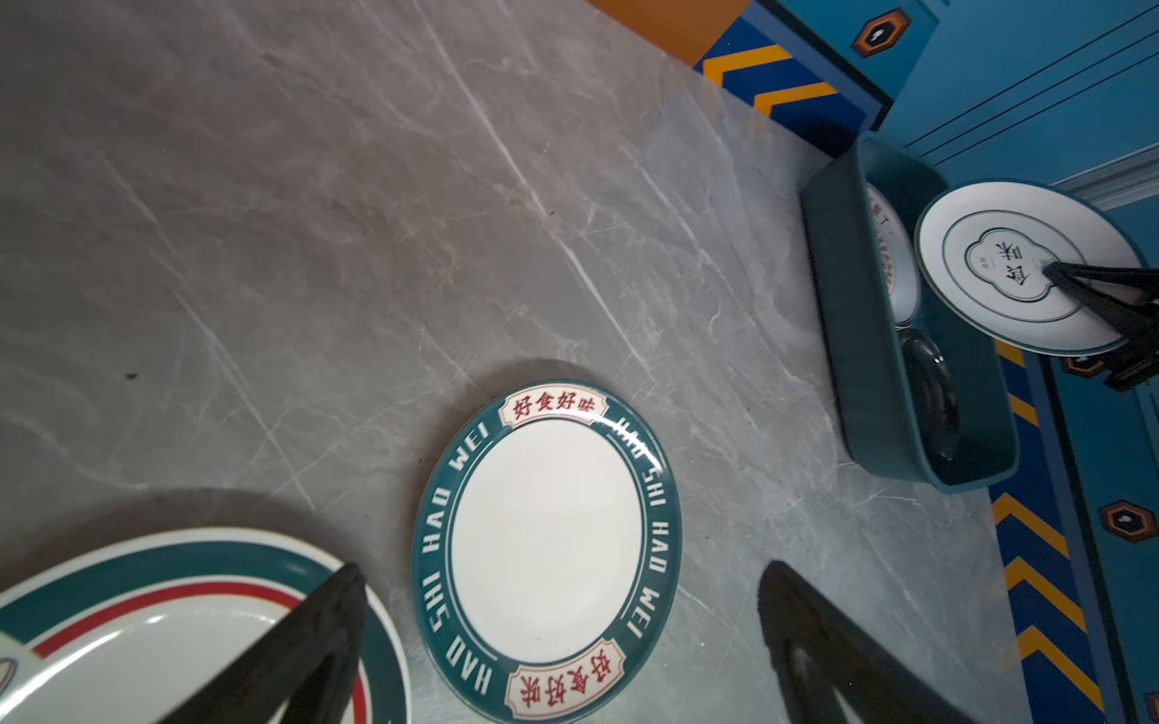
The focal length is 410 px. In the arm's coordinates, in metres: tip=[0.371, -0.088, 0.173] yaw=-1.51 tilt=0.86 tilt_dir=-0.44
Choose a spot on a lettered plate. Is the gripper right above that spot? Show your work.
Lettered plate: pixel (545, 569)
Going straight down, the gripper lands at: (438, 521)
Gap right in the image ≈ 0.071 m
Gap up in the image ≈ -0.031 m
Image right, in the arm's axes = (cos(yaw), sin(yaw)) = (cos(-1.51), sin(-1.51)) = (0.061, -0.998)
Image up, in the arm's axes = (-sin(yaw), cos(yaw)) = (0.998, 0.061)
Move = gap right · image right + gap up · image up = 0.071 · (0.061, -0.998) + (-0.031) · (0.998, 0.061) = (-0.027, -0.073) m
New position = tip + move = (0.371, -0.088) + (-0.027, -0.073) = (0.344, -0.161) m
Length of the move = √((-0.027)² + (-0.073)²) = 0.078 m
Lined up (within 0.02 m)? 0.078 ≥ 0.02, so no
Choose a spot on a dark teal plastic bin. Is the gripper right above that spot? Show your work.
Dark teal plastic bin: pixel (875, 400)
Going straight down, the gripper lands at: (438, 521)
Gap right in the image ≈ 0.397 m
Gap up in the image ≈ 0.084 m
Image right, in the arm's axes = (cos(yaw), sin(yaw)) = (cos(-1.51), sin(-1.51)) = (0.061, -0.998)
Image up, in the arm's axes = (-sin(yaw), cos(yaw)) = (0.998, 0.061)
Move = gap right · image right + gap up · image up = 0.397 · (0.061, -0.998) + 0.084 · (0.998, 0.061) = (0.108, -0.391) m
New position = tip + move = (0.371, -0.088) + (0.108, -0.391) = (0.479, -0.479) m
Length of the move = √(0.108² + (-0.391)²) = 0.406 m
Lined up (within 0.02 m)? 0.406 ≥ 0.02, so no
